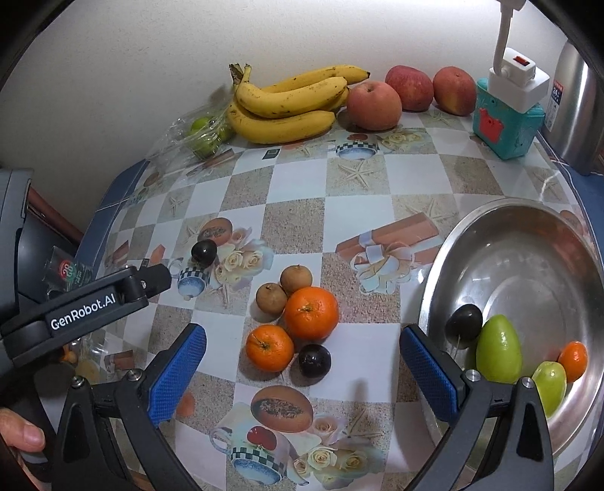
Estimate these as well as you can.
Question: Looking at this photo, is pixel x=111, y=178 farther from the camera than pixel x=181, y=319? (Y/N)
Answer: Y

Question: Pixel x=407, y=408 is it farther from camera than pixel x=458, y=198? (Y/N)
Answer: N

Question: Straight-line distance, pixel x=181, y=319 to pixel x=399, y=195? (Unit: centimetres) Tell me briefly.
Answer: Best guess: 26.0 cm.

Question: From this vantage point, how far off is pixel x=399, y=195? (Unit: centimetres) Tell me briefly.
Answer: Looks like 20.6 cm.

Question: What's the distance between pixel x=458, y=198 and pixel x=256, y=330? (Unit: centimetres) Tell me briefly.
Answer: Around 22.1 cm, point to point.

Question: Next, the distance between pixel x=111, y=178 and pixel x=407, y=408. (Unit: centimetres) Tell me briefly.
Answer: Best guess: 92.6 cm.

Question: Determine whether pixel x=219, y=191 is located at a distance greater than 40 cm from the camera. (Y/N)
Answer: N

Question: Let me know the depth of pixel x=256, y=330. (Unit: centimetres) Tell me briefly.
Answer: I'd say 16.6 cm.

